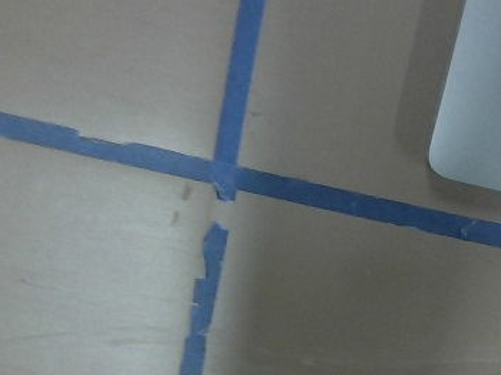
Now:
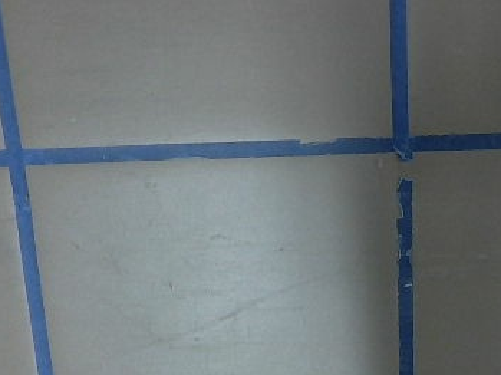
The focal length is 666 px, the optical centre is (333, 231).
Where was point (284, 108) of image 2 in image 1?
[65, 80]
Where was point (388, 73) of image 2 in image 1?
[224, 69]
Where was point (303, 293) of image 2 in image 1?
[41, 350]
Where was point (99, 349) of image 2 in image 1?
out of view
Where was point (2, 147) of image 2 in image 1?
out of view
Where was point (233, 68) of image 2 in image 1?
[2, 3]
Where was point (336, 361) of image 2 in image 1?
out of view
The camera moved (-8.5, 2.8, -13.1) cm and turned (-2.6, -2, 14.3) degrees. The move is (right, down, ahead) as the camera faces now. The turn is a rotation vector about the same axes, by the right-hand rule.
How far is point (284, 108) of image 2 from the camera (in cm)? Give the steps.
Same point in image 1: (65, 80)
Lens distortion: small
With the camera's turn undone = (65, 80) rotated by (2.6, 2, -14.3) degrees = (57, 119)
Disparity in x = 57 − 284 = -227 px
Pixels from centre = 57 − 333 = -276 px
Depth = (focal length × move right − pixels from centre × move ahead) / disparity = (666 × (-8.5) − (-276) × (-13.1)) / (-227) = (-5661 − 3615.6) / (-227) = -9276.6 / (-227) = 40.9 cm
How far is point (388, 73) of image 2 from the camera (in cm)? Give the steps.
Same point in image 1: (224, 69)
Lens distortion: small
With the camera's turn undone = (224, 69) rotated by (2.6, 2, -14.3) degrees = (206, 67)
Disparity in x = 206 − 388 = -182 px
Pixels from centre = 206 − 333 = -127 px
Depth = (focal length × move right − pixels from centre × move ahead) / disparity = (666 × (-8.5) − (-127) × (-13.1)) / (-182) = (-5661 − 1663.7) / (-182) = -7324.7 / (-182) = 40.2 cm
